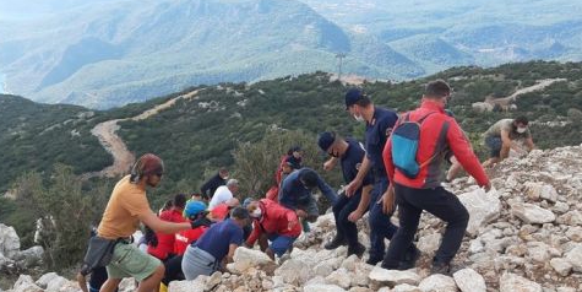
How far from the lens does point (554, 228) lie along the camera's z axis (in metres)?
5.58

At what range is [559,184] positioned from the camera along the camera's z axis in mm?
6830

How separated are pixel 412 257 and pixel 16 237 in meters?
13.2

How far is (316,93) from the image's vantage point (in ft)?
170

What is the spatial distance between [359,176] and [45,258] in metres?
10.7

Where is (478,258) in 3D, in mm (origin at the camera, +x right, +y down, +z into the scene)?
(1792, 1072, 5155)

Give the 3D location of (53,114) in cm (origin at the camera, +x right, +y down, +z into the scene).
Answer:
(-2776, -363, 6393)

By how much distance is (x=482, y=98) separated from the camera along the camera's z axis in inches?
1554

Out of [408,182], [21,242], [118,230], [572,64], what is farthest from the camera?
[572,64]

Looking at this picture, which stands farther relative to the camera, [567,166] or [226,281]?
[567,166]

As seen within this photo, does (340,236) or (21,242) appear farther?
(21,242)

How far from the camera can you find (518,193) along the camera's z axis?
21.8 ft

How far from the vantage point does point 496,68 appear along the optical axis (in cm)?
5161

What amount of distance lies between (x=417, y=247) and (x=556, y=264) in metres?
1.40

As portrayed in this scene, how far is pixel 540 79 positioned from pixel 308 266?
4332cm

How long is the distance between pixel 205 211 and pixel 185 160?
28.7m

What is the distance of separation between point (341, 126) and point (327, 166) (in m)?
31.0

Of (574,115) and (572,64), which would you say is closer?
(574,115)

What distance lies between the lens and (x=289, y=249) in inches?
291

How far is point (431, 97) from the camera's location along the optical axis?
14.8ft

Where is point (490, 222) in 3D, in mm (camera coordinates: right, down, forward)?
(2218, 851, 5997)

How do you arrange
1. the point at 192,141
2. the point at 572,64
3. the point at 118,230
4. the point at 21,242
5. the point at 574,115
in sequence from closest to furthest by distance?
the point at 118,230 < the point at 21,242 < the point at 574,115 < the point at 192,141 < the point at 572,64

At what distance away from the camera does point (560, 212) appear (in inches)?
235
